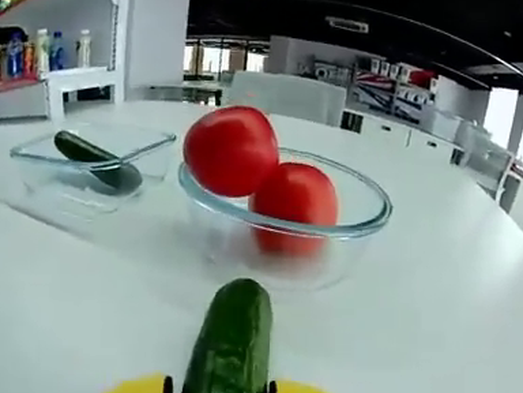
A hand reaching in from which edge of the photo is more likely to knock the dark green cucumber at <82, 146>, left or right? Left.
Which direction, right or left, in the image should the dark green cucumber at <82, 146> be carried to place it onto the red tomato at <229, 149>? Right.
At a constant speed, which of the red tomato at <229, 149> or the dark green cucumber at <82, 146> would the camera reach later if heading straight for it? The dark green cucumber.
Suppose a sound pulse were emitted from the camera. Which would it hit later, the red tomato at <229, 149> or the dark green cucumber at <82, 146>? The dark green cucumber.
